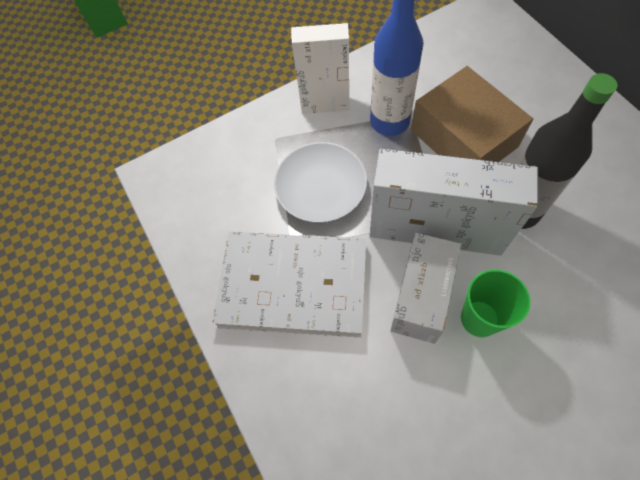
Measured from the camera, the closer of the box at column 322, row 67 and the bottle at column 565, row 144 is the bottle.
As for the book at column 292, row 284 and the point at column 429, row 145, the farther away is the point at column 429, row 145.
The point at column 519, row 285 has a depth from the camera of sixty-six centimetres.
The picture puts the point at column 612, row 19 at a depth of eighty-five centimetres.
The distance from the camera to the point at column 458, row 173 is sixty-six centimetres.
